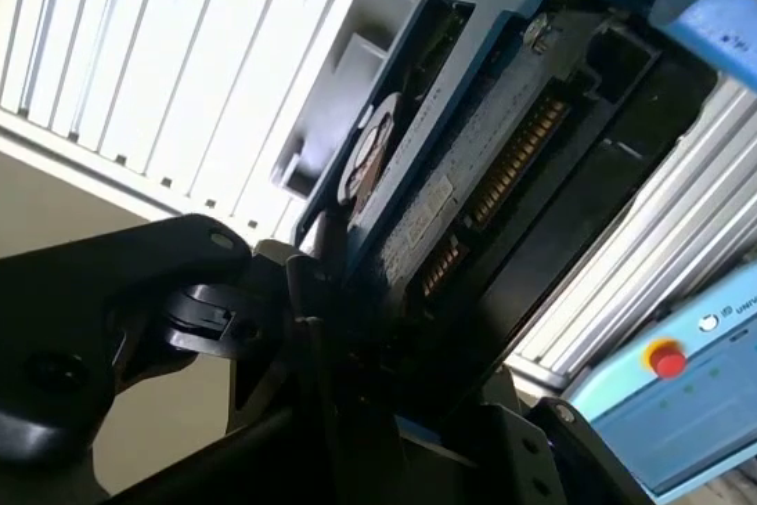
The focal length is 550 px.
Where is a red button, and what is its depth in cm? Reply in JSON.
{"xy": [667, 360], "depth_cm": 49.3}
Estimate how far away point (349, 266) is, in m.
0.139
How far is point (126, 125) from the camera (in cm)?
44.3
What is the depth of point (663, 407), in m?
0.546
